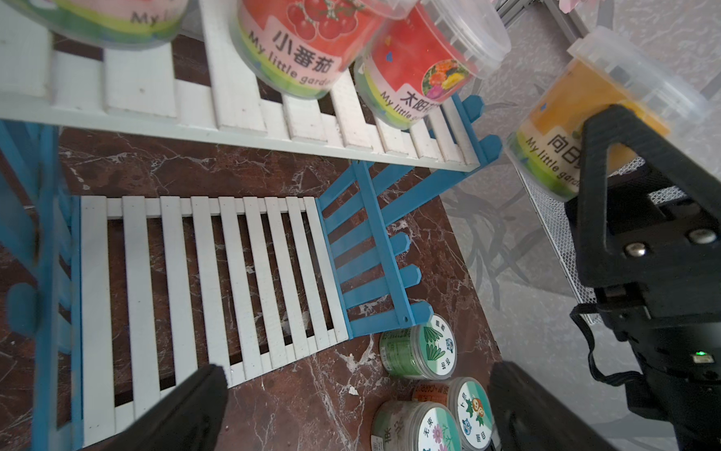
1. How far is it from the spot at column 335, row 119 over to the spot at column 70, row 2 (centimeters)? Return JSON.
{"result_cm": 10.0}
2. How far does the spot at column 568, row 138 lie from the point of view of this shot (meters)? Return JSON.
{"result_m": 0.146}
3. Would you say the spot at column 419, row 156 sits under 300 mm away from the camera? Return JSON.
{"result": true}
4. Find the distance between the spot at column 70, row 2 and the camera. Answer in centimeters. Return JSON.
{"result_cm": 7.4}
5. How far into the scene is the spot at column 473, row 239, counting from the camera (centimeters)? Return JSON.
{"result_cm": 73.5}
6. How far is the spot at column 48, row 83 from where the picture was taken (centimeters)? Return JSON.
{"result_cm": 7.7}
